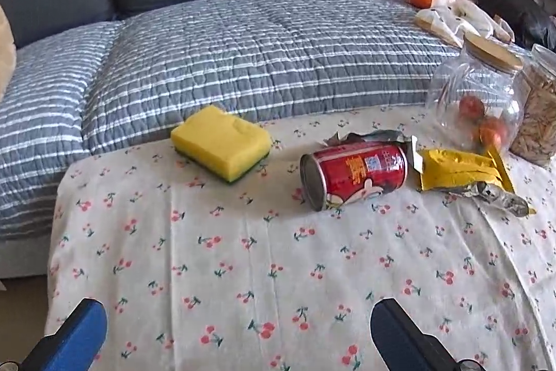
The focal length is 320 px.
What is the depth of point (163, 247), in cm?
25.6
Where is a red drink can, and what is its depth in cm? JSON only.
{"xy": [340, 175], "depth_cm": 23.6}
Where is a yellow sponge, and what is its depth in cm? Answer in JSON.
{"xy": [228, 145], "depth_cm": 28.6}
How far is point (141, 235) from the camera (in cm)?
26.7
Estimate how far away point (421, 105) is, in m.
0.364
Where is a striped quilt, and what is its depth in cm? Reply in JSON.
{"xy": [269, 54], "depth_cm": 37.0}
